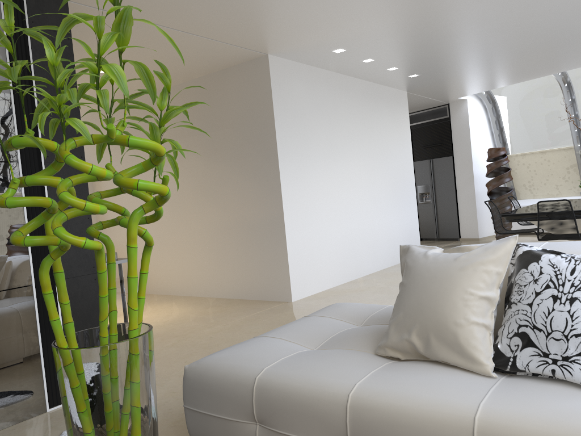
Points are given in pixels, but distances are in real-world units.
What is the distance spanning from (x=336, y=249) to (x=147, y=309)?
2.56 meters

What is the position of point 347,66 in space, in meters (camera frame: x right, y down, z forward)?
(0.76, -2.03, 6.74)

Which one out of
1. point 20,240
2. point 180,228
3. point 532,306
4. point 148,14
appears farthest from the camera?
point 180,228

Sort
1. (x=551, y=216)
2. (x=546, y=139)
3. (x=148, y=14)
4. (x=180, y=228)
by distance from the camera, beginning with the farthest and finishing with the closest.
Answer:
(x=546, y=139), (x=180, y=228), (x=551, y=216), (x=148, y=14)

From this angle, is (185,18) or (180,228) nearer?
(185,18)

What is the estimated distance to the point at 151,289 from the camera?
7.54 m

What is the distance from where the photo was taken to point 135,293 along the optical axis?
3.38 feet

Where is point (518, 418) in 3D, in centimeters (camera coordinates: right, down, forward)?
(69, 61, 152)

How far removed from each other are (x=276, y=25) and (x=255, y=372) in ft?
12.2

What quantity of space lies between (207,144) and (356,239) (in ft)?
8.05

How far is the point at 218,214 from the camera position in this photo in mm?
6539

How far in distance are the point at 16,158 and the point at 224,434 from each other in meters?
2.14

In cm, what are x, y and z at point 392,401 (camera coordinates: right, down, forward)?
(36, 64, 176)

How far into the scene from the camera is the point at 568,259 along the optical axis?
1.83m

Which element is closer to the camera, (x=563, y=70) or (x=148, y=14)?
(x=148, y=14)

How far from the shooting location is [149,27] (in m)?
4.64

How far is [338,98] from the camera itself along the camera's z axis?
7.00 meters

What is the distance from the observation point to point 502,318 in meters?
2.11

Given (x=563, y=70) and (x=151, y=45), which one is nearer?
(x=151, y=45)

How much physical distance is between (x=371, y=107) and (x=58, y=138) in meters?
5.37

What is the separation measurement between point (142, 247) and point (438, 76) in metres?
5.28

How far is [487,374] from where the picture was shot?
1.82 m

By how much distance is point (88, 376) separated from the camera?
97 centimetres
